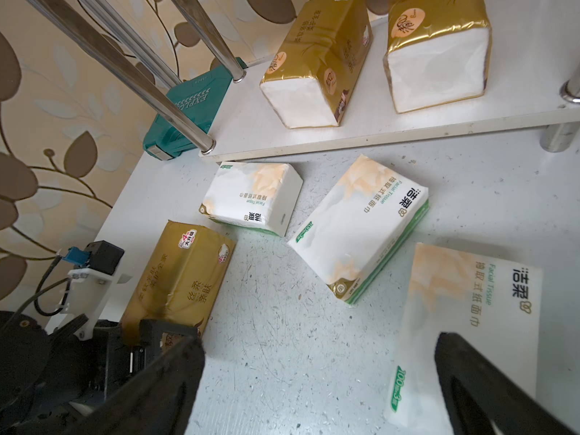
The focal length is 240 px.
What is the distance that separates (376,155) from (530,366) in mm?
261

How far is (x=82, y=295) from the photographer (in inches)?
10.89

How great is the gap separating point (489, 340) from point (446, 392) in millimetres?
121

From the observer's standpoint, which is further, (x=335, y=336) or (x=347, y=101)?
(x=347, y=101)

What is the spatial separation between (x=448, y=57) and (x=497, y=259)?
0.167 m

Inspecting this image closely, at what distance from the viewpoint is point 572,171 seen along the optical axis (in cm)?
21.8

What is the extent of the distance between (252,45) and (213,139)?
0.323 metres

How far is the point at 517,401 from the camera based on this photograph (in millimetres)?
56

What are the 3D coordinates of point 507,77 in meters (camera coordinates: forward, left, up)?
(0.219, -0.217, 0.131)

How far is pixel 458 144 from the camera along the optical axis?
0.938 ft

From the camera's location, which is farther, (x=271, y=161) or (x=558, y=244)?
(x=271, y=161)

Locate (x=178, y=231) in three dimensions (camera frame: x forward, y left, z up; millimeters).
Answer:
(360, 155, -17)

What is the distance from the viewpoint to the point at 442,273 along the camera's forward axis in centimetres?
19.3

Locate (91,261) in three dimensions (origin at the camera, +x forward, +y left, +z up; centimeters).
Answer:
(28.1, 20.8, -4.3)

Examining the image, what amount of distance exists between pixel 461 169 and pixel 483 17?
144mm

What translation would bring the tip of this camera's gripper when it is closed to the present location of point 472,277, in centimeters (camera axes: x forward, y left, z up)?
(8.6, -13.5, 0.4)

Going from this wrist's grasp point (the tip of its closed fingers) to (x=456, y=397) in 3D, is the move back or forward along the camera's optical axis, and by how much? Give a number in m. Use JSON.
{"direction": "back", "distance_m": 0.019}

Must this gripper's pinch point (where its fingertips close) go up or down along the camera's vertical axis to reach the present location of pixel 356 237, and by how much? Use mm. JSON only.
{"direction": "up", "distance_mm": 30}

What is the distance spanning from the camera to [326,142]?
305 millimetres

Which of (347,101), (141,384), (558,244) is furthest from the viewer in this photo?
(347,101)

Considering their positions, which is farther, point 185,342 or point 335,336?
point 335,336

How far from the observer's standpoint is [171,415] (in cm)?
8.8

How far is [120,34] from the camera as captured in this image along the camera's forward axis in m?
0.652

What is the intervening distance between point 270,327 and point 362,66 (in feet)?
1.146

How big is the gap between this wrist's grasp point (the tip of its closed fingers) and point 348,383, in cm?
19.1

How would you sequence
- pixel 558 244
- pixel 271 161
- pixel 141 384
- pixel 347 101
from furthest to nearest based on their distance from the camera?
pixel 271 161, pixel 347 101, pixel 558 244, pixel 141 384

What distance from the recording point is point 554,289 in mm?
193
